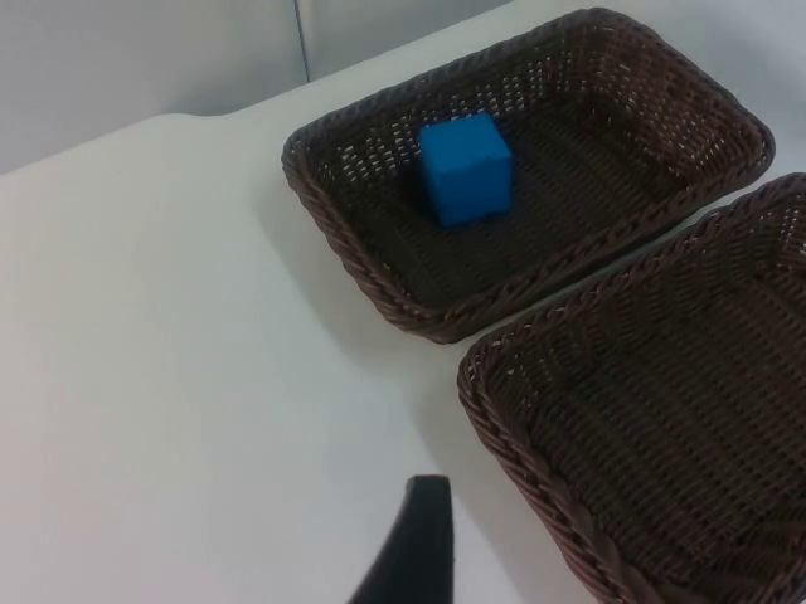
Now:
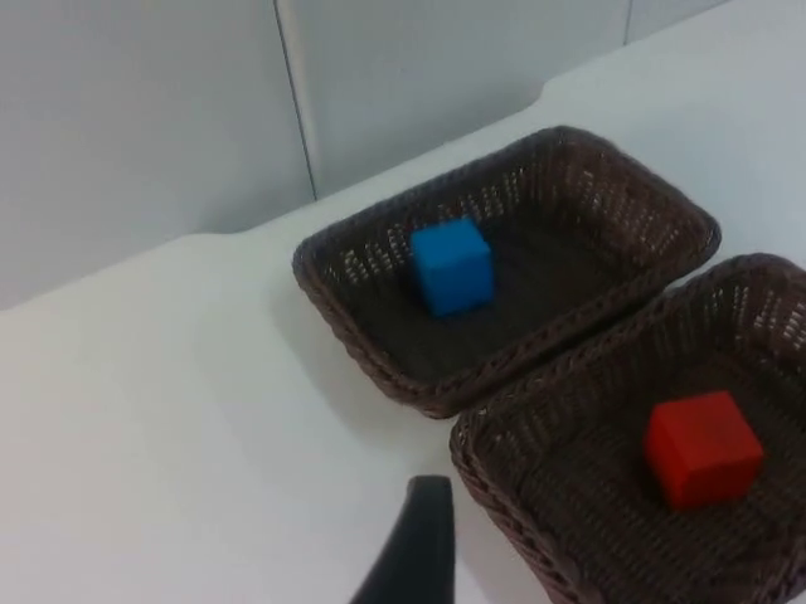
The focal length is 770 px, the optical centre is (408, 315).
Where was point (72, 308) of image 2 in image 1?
[31, 196]
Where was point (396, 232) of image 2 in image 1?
[402, 126]
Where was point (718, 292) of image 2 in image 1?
[766, 214]
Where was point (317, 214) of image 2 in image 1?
[311, 99]
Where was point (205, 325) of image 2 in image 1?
[182, 223]
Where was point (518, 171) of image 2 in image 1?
[544, 60]
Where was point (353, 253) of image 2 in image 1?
[352, 148]
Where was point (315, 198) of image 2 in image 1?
[309, 79]
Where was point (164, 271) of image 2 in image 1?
[135, 157]
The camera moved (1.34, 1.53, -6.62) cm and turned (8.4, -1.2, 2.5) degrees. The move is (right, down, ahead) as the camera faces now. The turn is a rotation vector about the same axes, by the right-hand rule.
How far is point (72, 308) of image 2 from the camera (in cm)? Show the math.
Match in image 1: (31, 196)
Lens distortion: small
Without the rotation = (31, 196) rotated by (-8.4, 1.2, -2.5) degrees = (52, 326)
Parallax in x = 52 − 72 = -20 px
Pixels from centre = 52 − 408 = -356 px
Depth = (focal length × move right − pixels from centre × move ahead) ÷ parallax = (770 × 1.34 − (-356) × (-6.62)) ÷ (-20) = (1031.8 − 2356.72) ÷ (-20) = -1324.92 ÷ (-20) = 66.2 cm
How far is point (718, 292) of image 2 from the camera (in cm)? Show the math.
Match in image 1: (766, 214)
Lens distortion: small
Without the rotation = (766, 214) rotated by (-8.4, 1.2, -2.5) degrees = (780, 311)
Parallax in x = 780 − 718 = 62 px
Pixels from centre = 780 − 408 = 372 px
Depth = (focal length × move right − pixels from centre × move ahead) ÷ parallax = (770 × 1.34 − 372 × (-6.62)) ÷ 62 = (1031.8 − (-2462.64)) ÷ 62 = 3494.44 ÷ 62 = 56.4 cm
